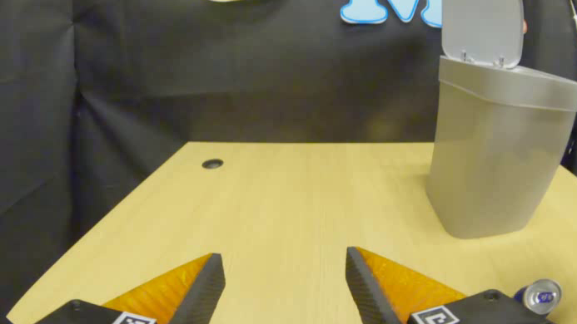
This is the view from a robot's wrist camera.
<question>Next: the wooden table seen at (289, 198) or the bin seen at (500, 161), which is closer to the camera?</question>
<answer>The bin</answer>
<question>Is point (413, 108) nearer to the point the photo was taken from than point (450, 163)? Reply YES or NO.</question>
<answer>NO</answer>
<question>Looking at this photo, is point (207, 164) or point (293, 238) farther from where the picture was taken?</question>
<answer>Point (207, 164)</answer>
<question>Any idea how far point (450, 163) is from the bin seen at (500, 161)? [mm]</question>
<answer>100 millimeters</answer>
